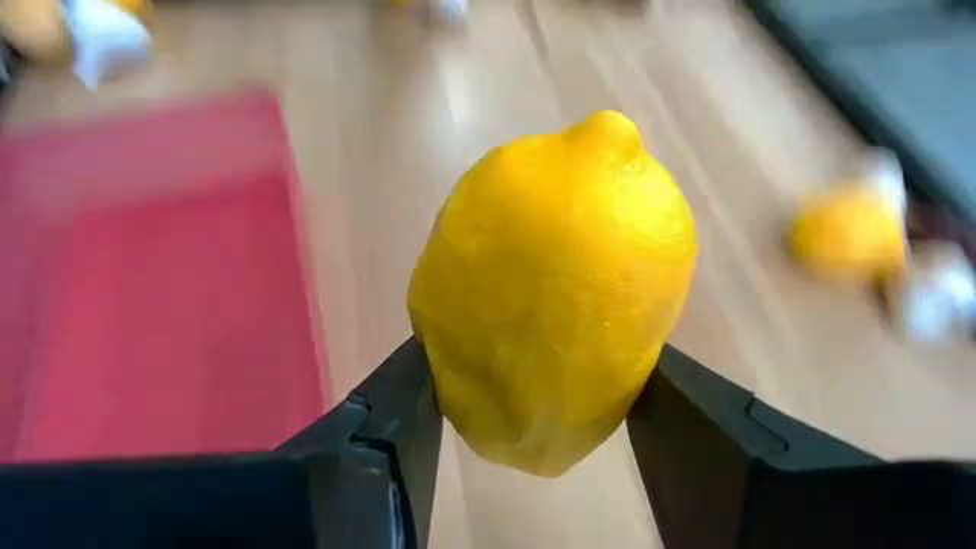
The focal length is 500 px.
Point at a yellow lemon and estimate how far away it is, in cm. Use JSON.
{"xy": [551, 282], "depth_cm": 7.4}
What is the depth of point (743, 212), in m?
0.372
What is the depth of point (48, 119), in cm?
41.4
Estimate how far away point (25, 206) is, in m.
0.341
